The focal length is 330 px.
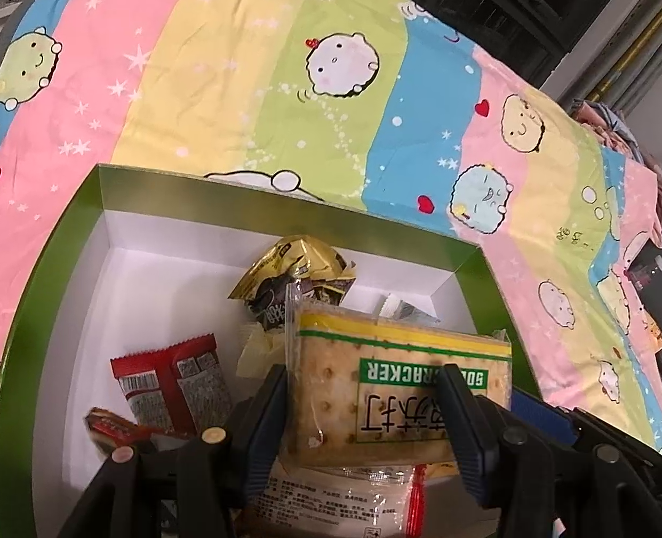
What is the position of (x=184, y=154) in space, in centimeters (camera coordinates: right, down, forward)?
(-13.2, -10.2, 25.8)

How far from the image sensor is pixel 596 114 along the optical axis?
1.731 ft

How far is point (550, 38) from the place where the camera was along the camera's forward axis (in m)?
0.803

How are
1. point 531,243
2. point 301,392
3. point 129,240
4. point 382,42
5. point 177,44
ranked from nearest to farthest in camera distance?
point 301,392
point 129,240
point 177,44
point 382,42
point 531,243

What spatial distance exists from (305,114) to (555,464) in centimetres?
31.6

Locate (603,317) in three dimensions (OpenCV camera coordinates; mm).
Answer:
(462, 76, 411)

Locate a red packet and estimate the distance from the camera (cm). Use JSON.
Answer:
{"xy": [171, 384], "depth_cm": 14.9}

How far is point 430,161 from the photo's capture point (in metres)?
0.355

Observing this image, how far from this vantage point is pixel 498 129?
37.0cm

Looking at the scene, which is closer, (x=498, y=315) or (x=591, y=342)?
(x=498, y=315)

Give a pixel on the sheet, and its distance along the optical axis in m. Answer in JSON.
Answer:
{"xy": [261, 75], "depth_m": 0.258}

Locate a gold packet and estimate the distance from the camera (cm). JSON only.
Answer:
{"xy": [293, 273], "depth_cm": 18.1}

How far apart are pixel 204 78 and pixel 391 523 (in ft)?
1.106

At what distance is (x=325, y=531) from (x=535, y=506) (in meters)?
0.099

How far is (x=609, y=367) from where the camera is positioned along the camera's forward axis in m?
0.320

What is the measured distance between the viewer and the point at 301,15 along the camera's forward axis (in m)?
0.247

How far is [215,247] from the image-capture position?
0.206m

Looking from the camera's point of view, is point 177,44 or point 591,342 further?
point 591,342

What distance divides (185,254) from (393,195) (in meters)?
0.229

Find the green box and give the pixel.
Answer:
(69, 240)

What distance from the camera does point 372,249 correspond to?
224 millimetres
